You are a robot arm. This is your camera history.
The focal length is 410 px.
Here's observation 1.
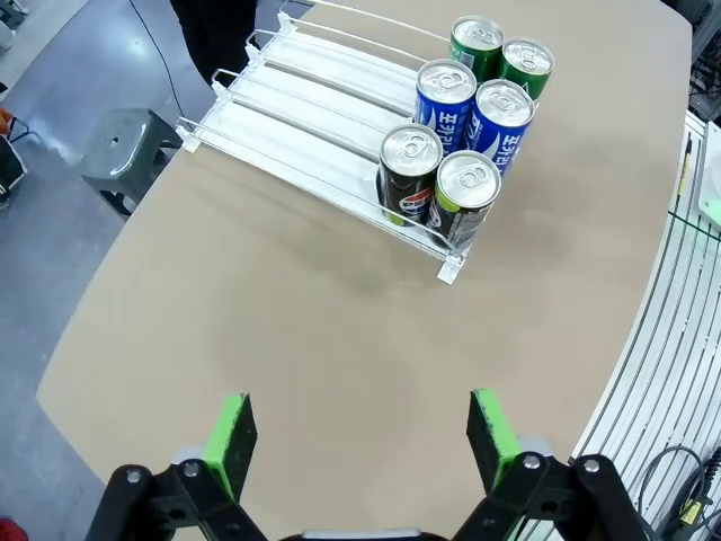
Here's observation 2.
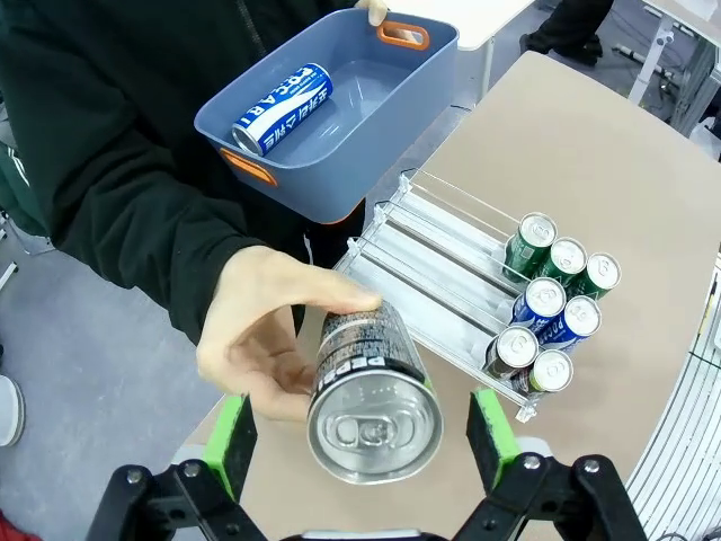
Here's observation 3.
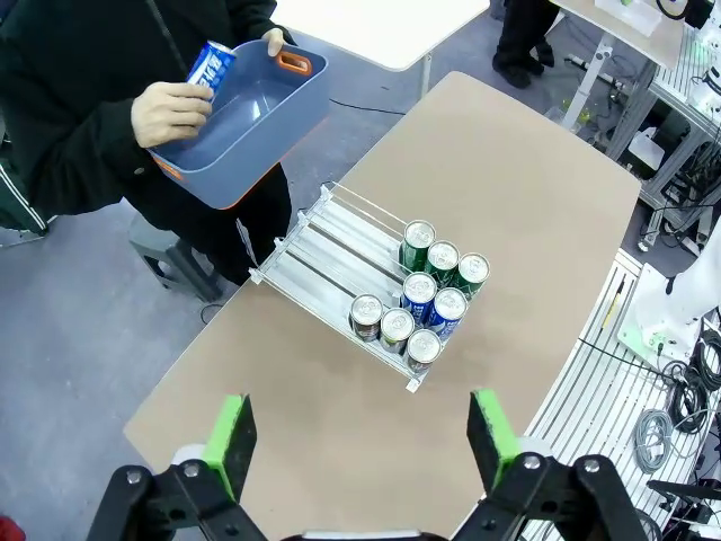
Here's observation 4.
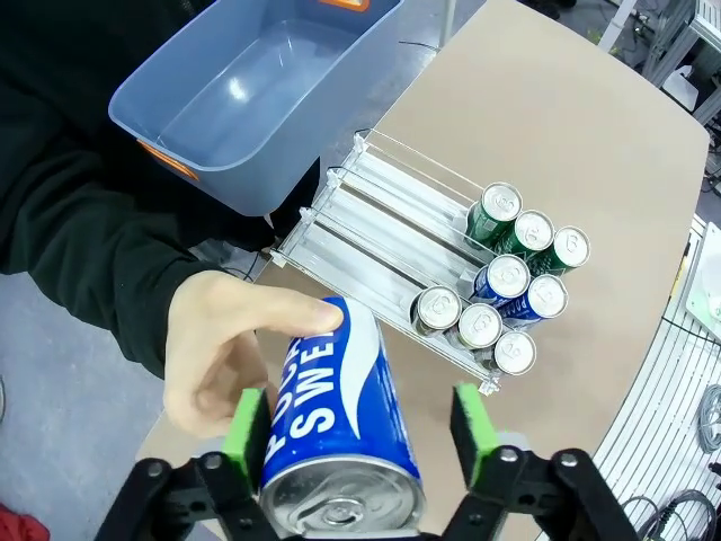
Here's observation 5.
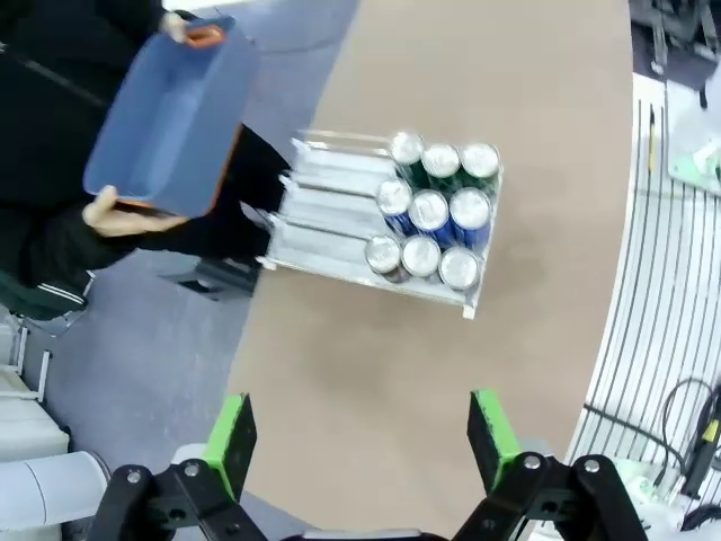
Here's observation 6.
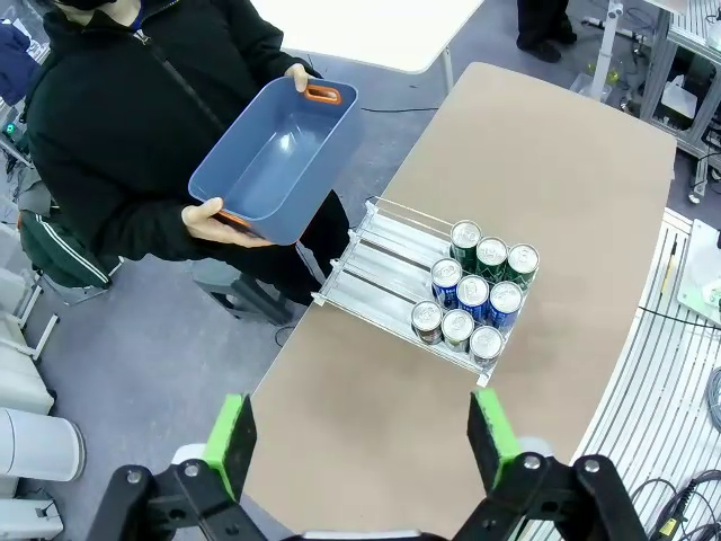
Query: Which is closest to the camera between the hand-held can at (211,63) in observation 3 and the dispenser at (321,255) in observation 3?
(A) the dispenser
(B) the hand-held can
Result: B
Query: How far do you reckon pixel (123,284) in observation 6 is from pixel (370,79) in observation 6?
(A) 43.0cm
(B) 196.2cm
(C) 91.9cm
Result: B
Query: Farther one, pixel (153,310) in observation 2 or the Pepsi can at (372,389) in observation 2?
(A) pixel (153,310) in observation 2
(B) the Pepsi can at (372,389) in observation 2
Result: A
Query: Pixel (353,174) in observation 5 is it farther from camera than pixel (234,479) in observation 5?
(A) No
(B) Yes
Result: B
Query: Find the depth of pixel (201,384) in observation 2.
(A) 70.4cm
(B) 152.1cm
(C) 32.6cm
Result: B
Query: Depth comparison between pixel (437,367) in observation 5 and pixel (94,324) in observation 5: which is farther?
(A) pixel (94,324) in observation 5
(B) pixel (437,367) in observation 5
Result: A
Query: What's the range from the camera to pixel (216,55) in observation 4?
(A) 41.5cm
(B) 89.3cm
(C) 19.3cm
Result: A
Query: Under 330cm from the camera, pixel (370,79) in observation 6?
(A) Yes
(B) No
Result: A
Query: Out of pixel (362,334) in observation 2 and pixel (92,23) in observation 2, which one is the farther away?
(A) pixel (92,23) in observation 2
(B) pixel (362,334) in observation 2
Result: A
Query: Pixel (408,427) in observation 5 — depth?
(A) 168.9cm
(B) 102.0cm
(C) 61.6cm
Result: C
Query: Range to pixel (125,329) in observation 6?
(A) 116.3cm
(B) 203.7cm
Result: B
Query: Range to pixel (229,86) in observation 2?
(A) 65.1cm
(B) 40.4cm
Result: B
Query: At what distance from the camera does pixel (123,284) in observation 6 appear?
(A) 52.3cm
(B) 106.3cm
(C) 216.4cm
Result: C
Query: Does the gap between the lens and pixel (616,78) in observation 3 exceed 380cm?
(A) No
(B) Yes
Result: A
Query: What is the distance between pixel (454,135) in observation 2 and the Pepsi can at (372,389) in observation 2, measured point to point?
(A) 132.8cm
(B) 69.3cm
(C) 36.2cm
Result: B
